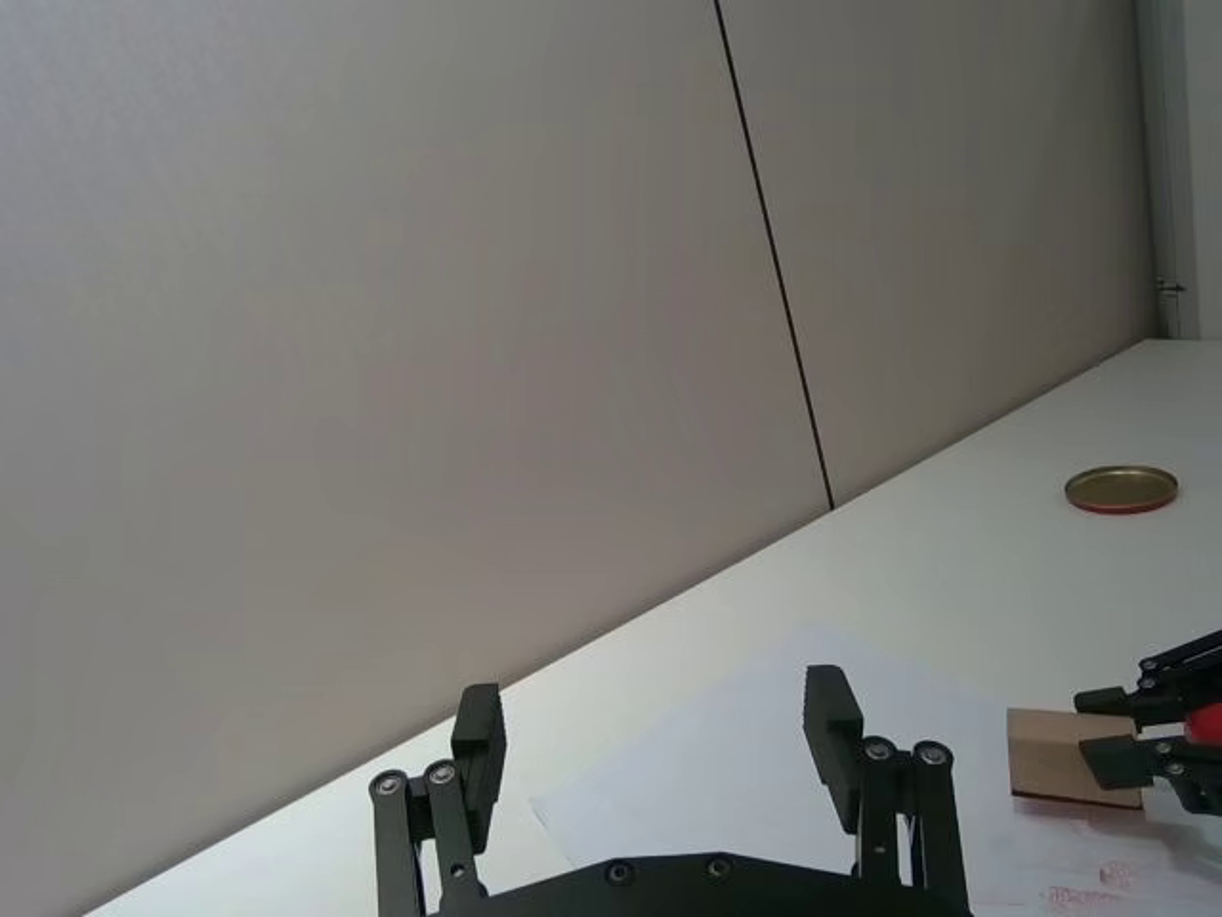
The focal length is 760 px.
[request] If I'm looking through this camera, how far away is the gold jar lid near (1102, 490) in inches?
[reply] 20.7 inches
